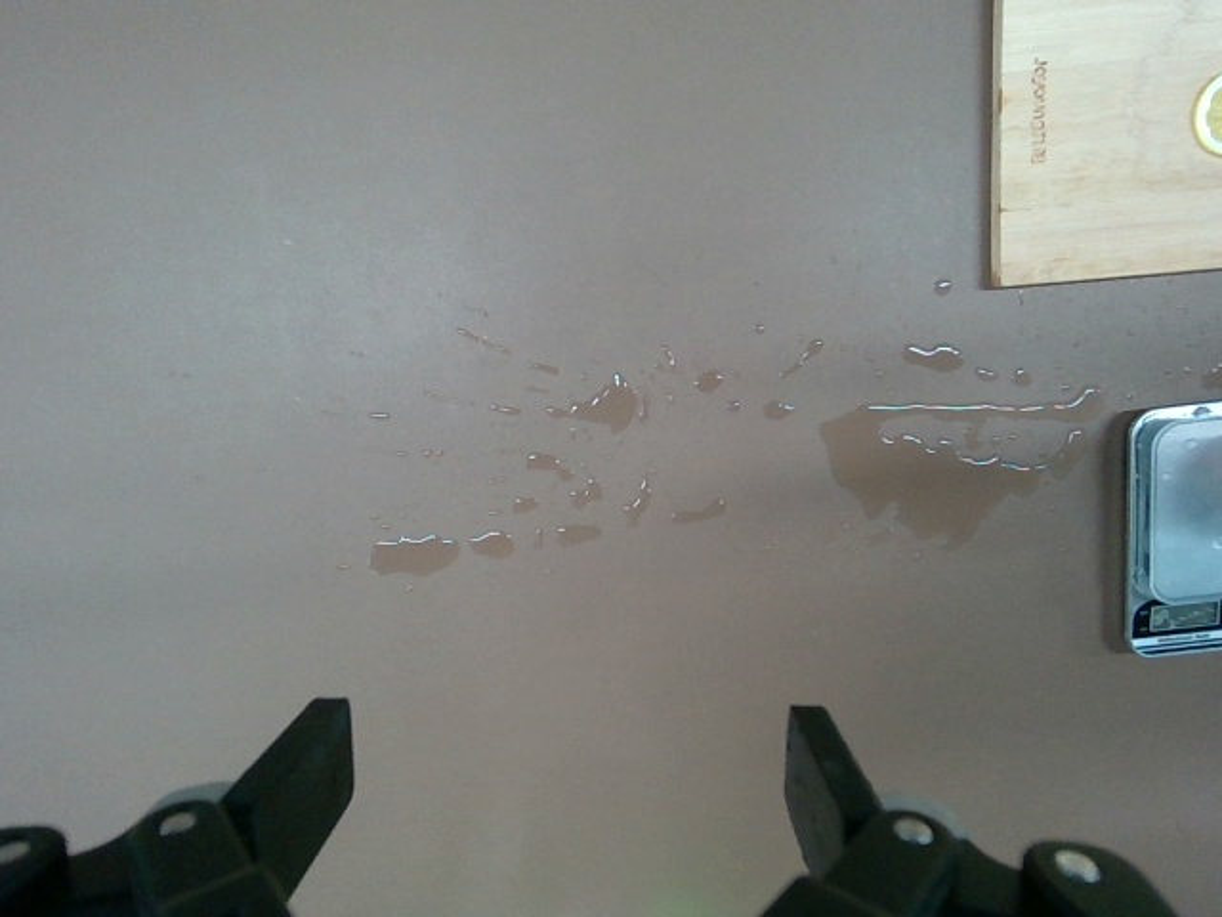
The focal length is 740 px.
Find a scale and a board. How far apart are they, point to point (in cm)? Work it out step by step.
Scale: at (1173, 553), depth ≈ 55.9 cm
Board: at (1104, 85), depth ≈ 51.9 cm
Offset in the image plane ≈ 34.5 cm
Depth offset = 55.9 − 51.9 = 4.0 cm
Distance = √(offset in the image plane² + depth offset²) = √(34.5² + 4.0²) = 34.7 cm
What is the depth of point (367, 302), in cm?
55.9
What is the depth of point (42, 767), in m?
0.635
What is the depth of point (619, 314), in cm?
56.1
